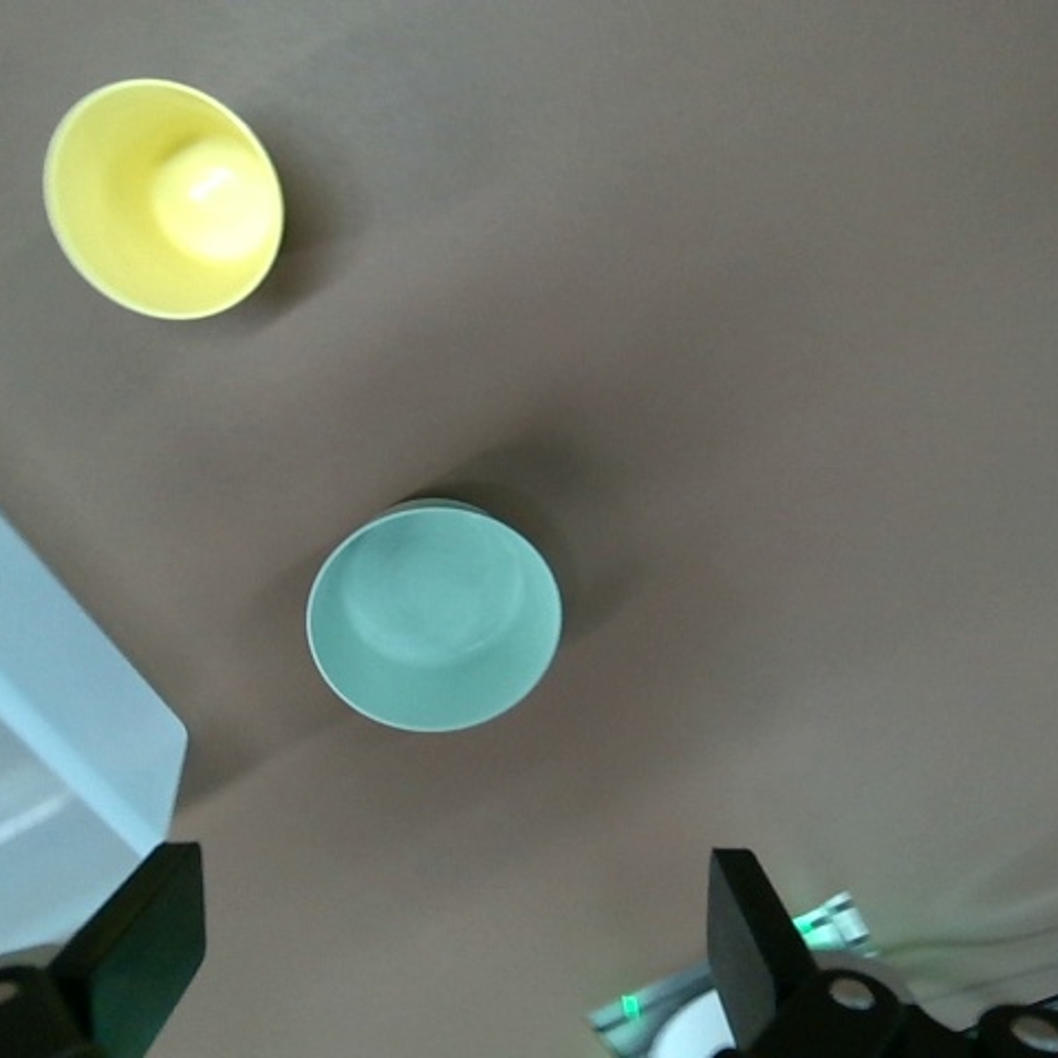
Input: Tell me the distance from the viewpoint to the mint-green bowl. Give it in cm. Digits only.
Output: 45.6
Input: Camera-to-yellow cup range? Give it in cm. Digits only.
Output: 35.2
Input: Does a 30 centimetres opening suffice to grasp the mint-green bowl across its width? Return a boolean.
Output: true
